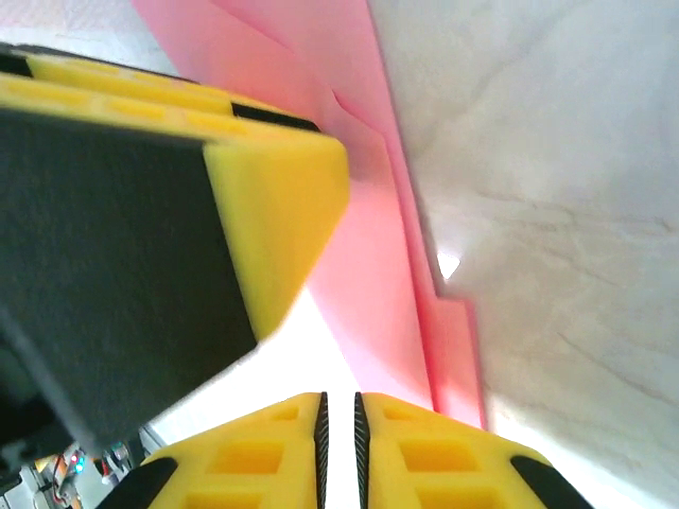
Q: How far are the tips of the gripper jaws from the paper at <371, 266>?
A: about 3.7 cm
